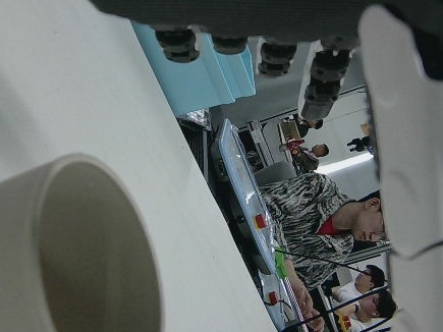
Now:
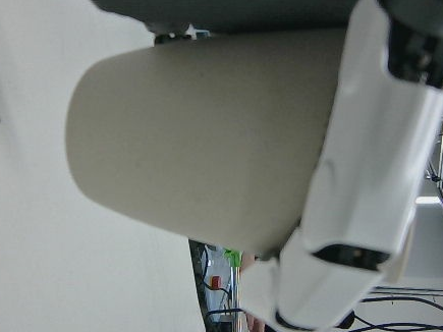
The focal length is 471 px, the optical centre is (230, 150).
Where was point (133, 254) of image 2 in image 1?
[226, 312]
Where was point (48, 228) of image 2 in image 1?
[179, 327]
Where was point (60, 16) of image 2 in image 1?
[130, 156]
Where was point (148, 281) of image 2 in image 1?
[241, 329]
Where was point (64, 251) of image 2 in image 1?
out of view
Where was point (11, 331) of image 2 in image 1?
out of view
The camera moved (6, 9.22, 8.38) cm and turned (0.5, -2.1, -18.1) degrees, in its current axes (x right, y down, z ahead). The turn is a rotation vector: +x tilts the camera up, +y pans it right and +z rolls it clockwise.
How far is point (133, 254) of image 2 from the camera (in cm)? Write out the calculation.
In image 1: (226, 312)
Lens distortion: small
Corrected for the turn = (226, 312) rotated by (-0.5, 2.1, 18.1) degrees = (192, 310)
Parallax in x = 192 - 133 = 59 px
Pixels from centre = 192 - 230 = -38 px
Depth = (focal length * move right - pixels from centre * move ahead) / parallax = (471 * 6 - (-38) * 8.38) / 59 = (2826 - (-318.44)) / 59 = 3144.44 / 59 = 53.3 cm
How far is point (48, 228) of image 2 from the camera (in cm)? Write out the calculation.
In image 1: (179, 327)
Lens distortion: small
Corrected for the turn = (179, 327) rotated by (-0.5, 2.1, 18.1) degrees = (143, 309)
Parallax in x = 143 - 48 = 95 px
Pixels from centre = 143 - 230 = -87 px
Depth = (focal length * move right - pixels from centre * move ahead) / parallax = (471 * 6 - (-87) * 8.38) / 95 = (2826 - (-729.06)) / 95 = 3555.06 / 95 = 37.4 cm
